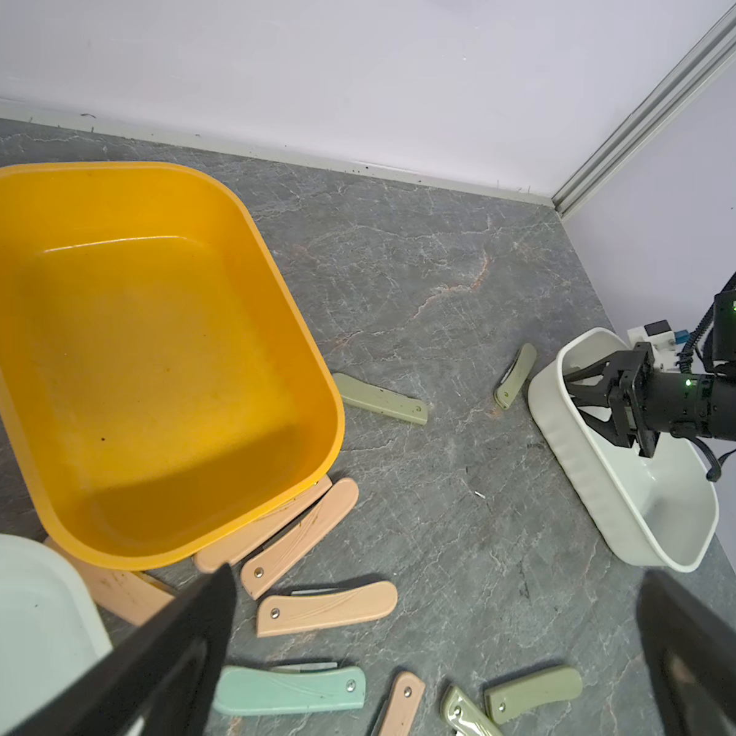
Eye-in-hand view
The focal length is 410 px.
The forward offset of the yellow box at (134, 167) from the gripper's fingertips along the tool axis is 25.3 cm.
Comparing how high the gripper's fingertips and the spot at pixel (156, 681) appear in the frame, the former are higher.
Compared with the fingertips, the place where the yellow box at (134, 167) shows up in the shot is higher.
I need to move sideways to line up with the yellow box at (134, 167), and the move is 20.2 cm to the left.
